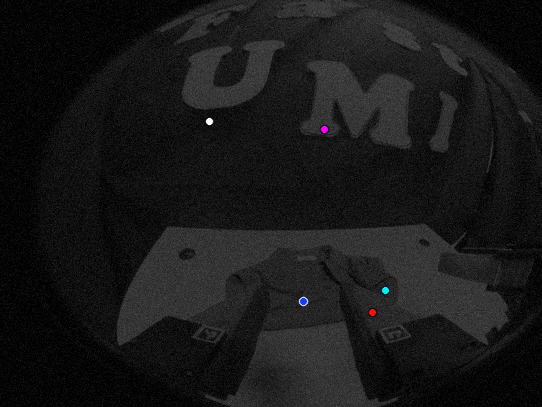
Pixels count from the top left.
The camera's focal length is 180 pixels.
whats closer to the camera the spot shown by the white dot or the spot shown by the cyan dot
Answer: the spot shown by the cyan dot
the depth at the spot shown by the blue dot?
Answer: about 31.4 centimetres
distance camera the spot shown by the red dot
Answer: about 8.3 centimetres
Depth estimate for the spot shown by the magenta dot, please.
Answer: about 43.6 centimetres
